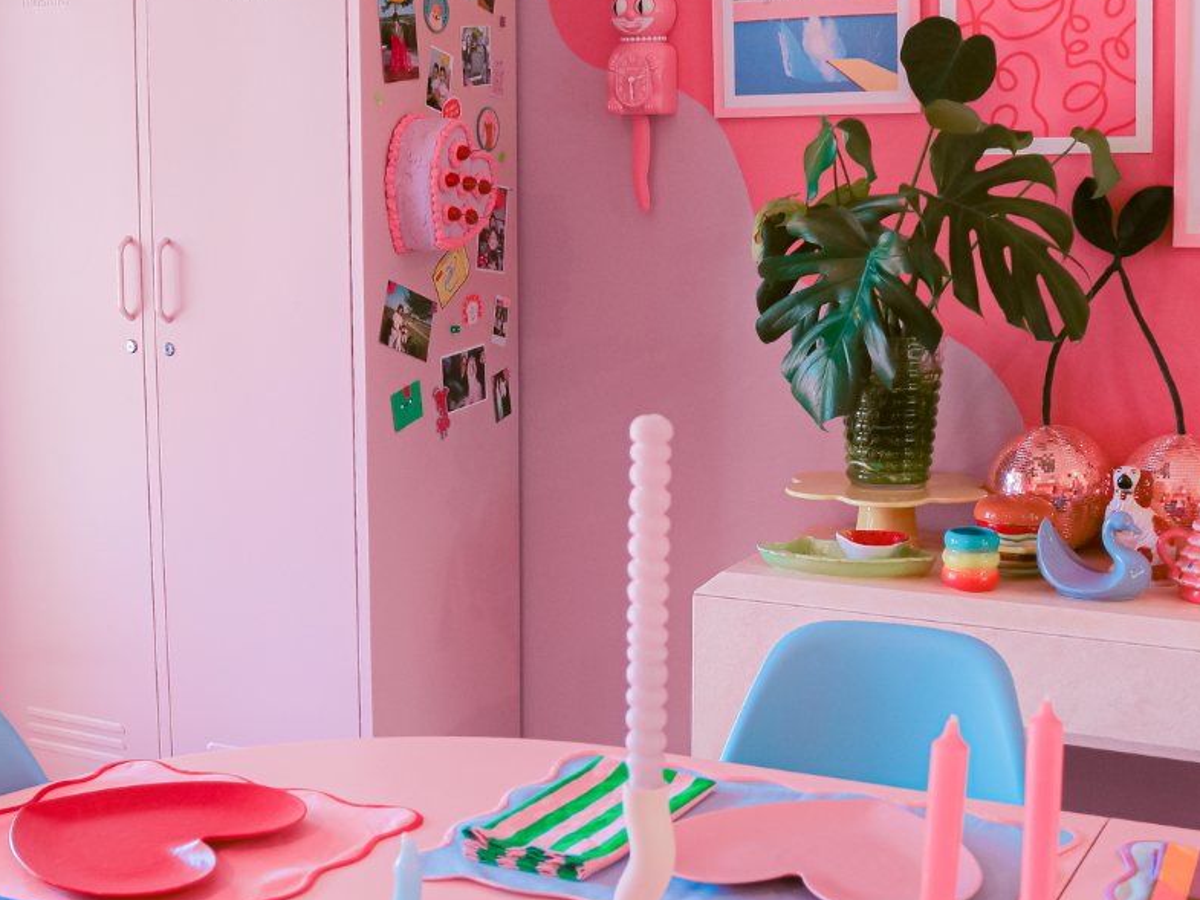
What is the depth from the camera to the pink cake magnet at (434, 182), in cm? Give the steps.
Opposite edges: (440, 115), (440, 250)
True size across the line of sight ≈ 22.7 cm
Apparent size = 250 − 115 = 135 px
Focal length ≈ 1780 px
Depth = focal length × true size ÷ apparent size = 1780 × 22.7 ÷ 135 = 299.3 cm
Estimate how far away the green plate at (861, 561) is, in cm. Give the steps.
Opposite edges: (763, 560), (934, 555)
True size across the line of sight ≈ 26.9 cm
Apparent size = √((934 − 763)² + (560 − 555)²) = 171 px
Depth = focal length × true size ÷ apparent size = 1780 × 26.9 ÷ 171 = 280.0 cm
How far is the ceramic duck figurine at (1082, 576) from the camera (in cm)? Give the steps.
Opposite edges: (1037, 562), (1150, 563)
True size across the line of sight ≈ 16.3 cm
Apparent size = √((1150 − 1037)² + (563 − 562)²) = 113 px
Depth = focal length × true size ÷ apparent size = 1780 × 16.3 ÷ 113 = 256.8 cm
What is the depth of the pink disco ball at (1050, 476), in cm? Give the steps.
Opposite edges: (999, 450), (1102, 522)
True size across the line of sight ≈ 19.7 cm
Apparent size = √((1102 − 999)² + (522 − 450)²) = 126 px
Depth = focal length × true size ÷ apparent size = 1780 × 19.7 ÷ 126 = 278.3 cm
